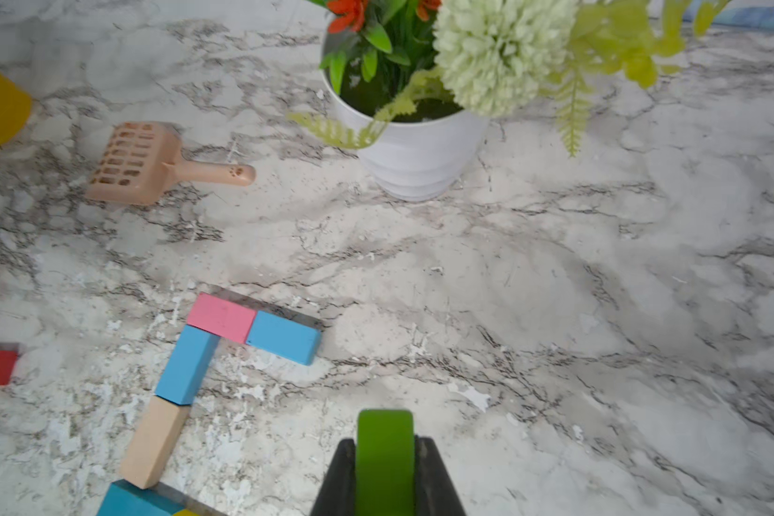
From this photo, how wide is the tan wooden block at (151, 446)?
About 33 mm, judging by the image.
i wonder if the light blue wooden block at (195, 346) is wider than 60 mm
No
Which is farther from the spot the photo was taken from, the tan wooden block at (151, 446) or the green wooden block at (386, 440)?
The tan wooden block is farther.
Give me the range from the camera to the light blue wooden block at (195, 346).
It's about 272 mm away.
